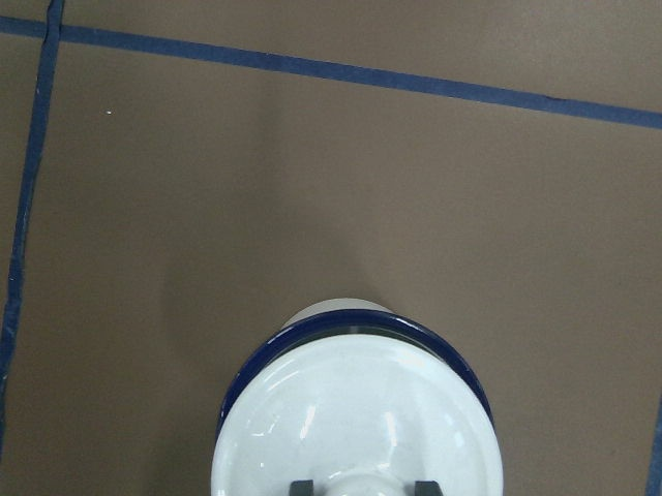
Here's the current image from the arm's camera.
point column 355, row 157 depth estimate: 286 millimeters.
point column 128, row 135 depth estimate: 284 millimeters.
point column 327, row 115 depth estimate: 285 millimeters.
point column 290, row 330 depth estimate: 187 millimeters.
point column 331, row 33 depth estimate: 284 millimeters.
